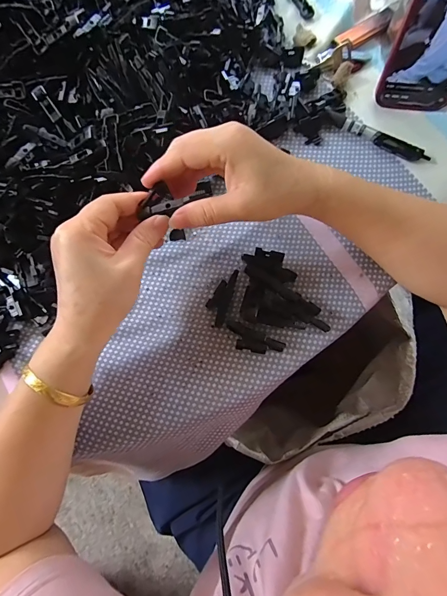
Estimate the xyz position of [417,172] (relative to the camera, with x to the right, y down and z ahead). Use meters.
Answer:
(0.197, -0.128, 0.336)

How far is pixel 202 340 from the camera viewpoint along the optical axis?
1.008ft

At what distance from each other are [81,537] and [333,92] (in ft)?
4.171

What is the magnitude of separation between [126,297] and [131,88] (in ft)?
0.774

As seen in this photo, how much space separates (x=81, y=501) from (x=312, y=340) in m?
1.089

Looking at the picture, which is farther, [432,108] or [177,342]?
[432,108]

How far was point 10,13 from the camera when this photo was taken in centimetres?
32.6

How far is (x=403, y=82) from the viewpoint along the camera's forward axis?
33.5 centimetres

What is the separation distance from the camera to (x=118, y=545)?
1000 millimetres

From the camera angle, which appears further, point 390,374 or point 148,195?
point 390,374

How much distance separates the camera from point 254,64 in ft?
1.232

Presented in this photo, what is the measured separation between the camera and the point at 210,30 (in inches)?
13.82

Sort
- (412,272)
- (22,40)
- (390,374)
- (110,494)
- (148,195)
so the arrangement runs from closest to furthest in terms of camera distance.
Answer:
(148,195)
(412,272)
(22,40)
(390,374)
(110,494)

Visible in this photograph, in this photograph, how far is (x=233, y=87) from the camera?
35.4cm

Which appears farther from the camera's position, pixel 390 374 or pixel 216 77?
pixel 390 374

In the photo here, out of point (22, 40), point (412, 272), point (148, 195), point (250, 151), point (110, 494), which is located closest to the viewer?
point (250, 151)

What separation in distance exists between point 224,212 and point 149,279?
0.397ft

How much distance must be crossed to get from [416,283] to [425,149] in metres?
0.149

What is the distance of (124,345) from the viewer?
0.310 meters

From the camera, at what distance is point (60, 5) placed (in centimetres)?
33.6

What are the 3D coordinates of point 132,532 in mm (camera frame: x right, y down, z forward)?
(-279, 719, 1013)

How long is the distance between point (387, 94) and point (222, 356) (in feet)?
1.068

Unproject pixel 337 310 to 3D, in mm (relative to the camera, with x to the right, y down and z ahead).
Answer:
(107, 12, 310)
